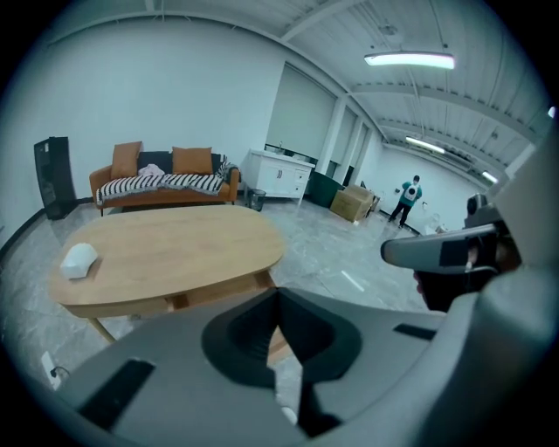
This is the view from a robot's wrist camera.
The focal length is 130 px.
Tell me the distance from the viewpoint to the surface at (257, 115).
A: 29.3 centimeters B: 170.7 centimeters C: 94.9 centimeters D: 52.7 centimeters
B: 170.7 centimeters
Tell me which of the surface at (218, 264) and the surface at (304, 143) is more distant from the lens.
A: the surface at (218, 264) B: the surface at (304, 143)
B: the surface at (304, 143)
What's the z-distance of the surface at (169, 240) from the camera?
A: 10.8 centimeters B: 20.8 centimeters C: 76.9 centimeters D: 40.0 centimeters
D: 40.0 centimeters
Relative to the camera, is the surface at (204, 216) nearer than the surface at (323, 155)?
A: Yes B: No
A: Yes
